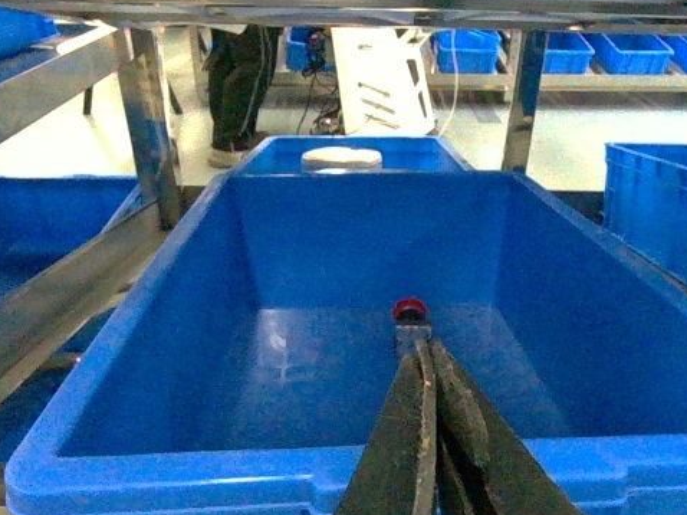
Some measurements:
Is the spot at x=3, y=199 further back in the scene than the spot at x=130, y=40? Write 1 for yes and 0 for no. 1
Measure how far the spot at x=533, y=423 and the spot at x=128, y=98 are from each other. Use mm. 848
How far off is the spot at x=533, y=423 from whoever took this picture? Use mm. 515
